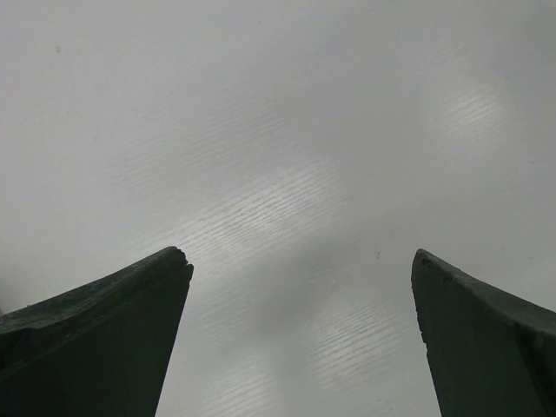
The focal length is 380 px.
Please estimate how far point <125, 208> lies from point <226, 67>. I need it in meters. About 0.140 m.
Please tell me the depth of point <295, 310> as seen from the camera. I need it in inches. About 11.7 in.
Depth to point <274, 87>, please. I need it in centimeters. About 31.3 cm.
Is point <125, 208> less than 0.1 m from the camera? No.
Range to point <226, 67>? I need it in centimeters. About 31.6 cm.
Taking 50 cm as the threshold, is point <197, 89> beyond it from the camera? No.
